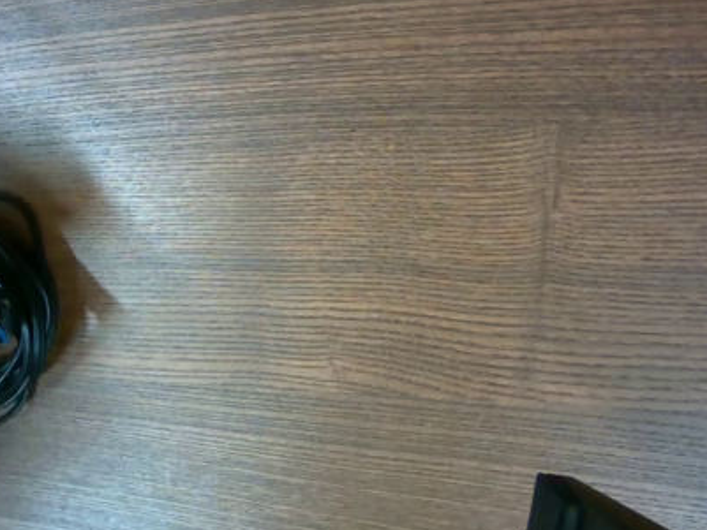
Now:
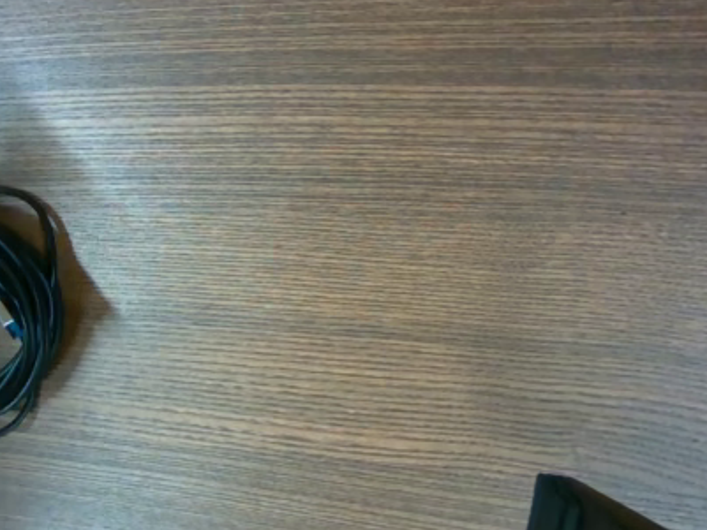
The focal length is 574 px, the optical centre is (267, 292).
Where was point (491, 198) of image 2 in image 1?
[235, 127]
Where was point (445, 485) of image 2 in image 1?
[225, 401]
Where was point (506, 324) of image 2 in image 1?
[261, 247]
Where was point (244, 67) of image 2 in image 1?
[17, 24]
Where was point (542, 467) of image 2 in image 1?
[306, 380]
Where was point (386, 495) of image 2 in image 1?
[179, 413]
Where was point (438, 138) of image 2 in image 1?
[184, 73]
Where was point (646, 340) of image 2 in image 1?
[385, 253]
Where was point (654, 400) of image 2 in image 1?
[398, 311]
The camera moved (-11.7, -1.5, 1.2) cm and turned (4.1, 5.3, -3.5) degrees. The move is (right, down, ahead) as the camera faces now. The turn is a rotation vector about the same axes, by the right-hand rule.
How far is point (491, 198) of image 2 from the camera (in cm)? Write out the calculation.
In image 1: (235, 127)
Lens distortion: small
Corrected for the turn = (235, 127) rotated by (-4.1, -5.3, 3.5) degrees = (191, 166)
Parallax in x = 191 - 491 = -300 px
Pixels from centre = 191 - 267 = -76 px
Depth = (focal length · move right - pixels from centre · move ahead) / parallax = (574 · (-11.7) - (-76) · 1.2) / (-300) = (-6715.8 - (-91.2)) / (-300) = -6624.6 / (-300) = 22.1 cm
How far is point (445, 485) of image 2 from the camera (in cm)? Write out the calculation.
In image 1: (225, 401)
Lens distortion: small
Corrected for the turn = (225, 401) rotated by (-4.1, -5.3, 3.5) degrees = (162, 441)
Parallax in x = 162 - 445 = -283 px
Pixels from centre = 162 - 267 = -105 px
Depth = (focal length · move right - pixels from centre · move ahead) / parallax = (574 · (-11.7) - (-105) · 1.2) / (-283) = (-6715.8 - (-126)) / (-283) = -6589.8 / (-283) = 23.3 cm
